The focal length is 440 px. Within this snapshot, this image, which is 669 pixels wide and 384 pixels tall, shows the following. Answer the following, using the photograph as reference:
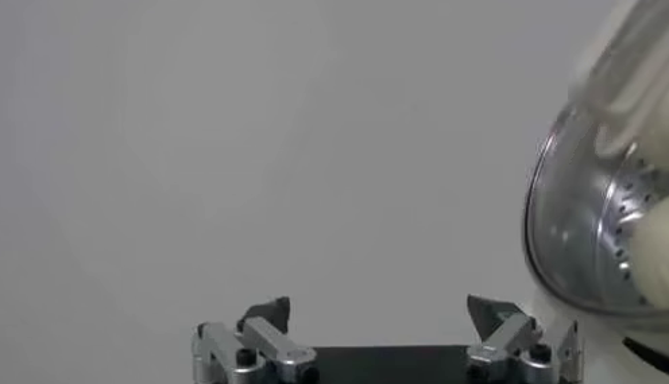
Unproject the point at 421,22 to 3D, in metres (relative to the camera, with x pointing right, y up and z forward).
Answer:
(0.106, 0.206, 0.535)

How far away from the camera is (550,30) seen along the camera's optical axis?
1.727 feet

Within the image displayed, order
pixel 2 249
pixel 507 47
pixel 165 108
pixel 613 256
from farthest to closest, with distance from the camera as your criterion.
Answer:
pixel 2 249 > pixel 165 108 > pixel 507 47 > pixel 613 256

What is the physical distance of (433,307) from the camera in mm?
611

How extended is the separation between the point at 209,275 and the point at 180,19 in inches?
13.20

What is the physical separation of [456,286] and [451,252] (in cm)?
5.0

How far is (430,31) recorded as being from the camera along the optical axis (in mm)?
537

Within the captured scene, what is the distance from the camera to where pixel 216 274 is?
622mm

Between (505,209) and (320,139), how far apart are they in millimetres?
260

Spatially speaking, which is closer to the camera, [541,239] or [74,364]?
[541,239]

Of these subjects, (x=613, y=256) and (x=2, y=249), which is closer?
(x=613, y=256)

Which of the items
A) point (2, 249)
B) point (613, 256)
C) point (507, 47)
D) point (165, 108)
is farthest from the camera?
point (2, 249)

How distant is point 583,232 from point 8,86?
0.682 meters

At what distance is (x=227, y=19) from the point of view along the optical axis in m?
0.552

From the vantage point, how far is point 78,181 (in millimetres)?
607

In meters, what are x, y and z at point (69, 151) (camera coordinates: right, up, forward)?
(-0.349, 0.053, 0.599)

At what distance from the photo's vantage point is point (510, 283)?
59.7 centimetres

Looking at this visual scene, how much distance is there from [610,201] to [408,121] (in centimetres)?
26.8

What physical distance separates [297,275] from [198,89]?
276 mm

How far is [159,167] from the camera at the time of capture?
1.955 ft

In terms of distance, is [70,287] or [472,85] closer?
[472,85]

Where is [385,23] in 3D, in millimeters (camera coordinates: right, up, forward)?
(62, 204, 539)

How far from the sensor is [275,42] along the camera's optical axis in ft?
1.815
